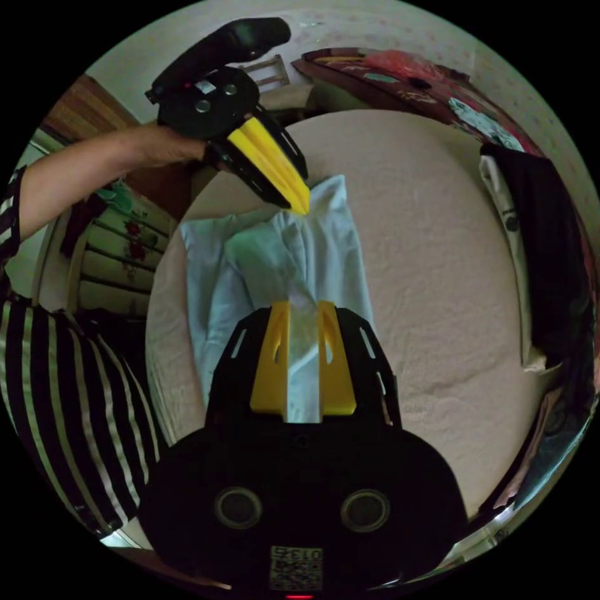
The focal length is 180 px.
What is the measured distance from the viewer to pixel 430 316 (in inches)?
6.29

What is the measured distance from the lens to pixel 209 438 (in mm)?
43

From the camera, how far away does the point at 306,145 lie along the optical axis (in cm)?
23.4

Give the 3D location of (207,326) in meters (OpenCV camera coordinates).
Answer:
(-0.112, 0.031, 0.199)

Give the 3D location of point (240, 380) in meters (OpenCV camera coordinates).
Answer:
(-0.025, 0.033, 0.067)

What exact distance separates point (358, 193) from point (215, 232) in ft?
0.632

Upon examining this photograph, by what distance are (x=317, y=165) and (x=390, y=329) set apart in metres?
0.243

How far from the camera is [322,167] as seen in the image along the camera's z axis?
0.713 ft

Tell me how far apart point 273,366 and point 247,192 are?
260mm

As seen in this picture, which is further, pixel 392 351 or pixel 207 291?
pixel 207 291

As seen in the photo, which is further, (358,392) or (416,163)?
(416,163)

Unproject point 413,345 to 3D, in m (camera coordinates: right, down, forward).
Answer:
(0.118, 0.046, 0.159)

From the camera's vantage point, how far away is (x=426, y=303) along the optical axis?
162 millimetres

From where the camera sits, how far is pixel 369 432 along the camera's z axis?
0.045m

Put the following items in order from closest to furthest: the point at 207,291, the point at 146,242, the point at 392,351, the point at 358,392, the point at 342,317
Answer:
the point at 358,392 < the point at 342,317 < the point at 392,351 < the point at 207,291 < the point at 146,242

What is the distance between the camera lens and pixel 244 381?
0.220 feet

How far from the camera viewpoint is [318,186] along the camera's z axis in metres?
0.200

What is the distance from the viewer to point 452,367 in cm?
14.5

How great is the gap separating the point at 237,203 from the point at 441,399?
1.209 ft

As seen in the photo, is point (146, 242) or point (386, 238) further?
point (146, 242)

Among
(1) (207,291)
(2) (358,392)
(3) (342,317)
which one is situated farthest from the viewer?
(1) (207,291)

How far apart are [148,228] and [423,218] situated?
1095mm

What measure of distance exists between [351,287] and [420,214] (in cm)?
13.3
